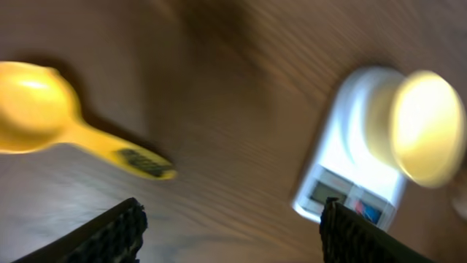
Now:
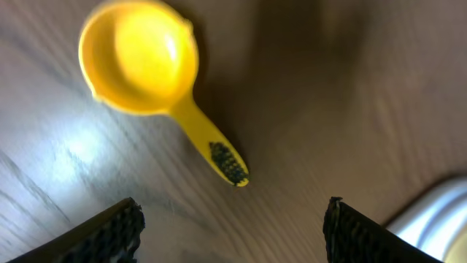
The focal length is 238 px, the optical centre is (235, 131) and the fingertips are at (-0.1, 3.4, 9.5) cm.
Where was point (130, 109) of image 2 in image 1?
[25, 150]
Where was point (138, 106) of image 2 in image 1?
[34, 146]
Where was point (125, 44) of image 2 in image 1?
[7, 103]
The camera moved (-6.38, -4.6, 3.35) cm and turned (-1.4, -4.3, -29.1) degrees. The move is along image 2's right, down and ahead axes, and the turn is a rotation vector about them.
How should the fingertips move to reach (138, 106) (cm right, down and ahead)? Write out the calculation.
Same point in image 1: (34, 146)
Lens distortion: small
Without the rotation = (34, 146) rotated by (1.4, 4.3, 29.1) degrees = (80, 50)
Shift in x = 80 − 138 = -58 px
Pixels from centre = 80 − 235 = -155 px
Depth = (focal length × move right − pixels from centre × move ahead) ÷ shift = (238 × (-6.38) − (-155) × 3.35) ÷ (-58) = (-1518.44 − (-519.25)) ÷ (-58) = -999.19 ÷ (-58) = 17.2 cm
Right of the camera = (x − centre x) × depth ÷ focal length = (138 − 235) × 17.2 ÷ 238 = -7.0 cm
Down from the camera = (y − centre y) × depth ÷ focal length = (106 − 131) × 17.2 ÷ 238 = -1.8 cm
From the fingertips = (right, down, depth) − fingertips = (-7.0, -1.8, 17.2) − (-0.1, 3.4, 9.5) = (-6.9, -5.2, 7.7) cm
Would the fingertips close on that exact spot? no
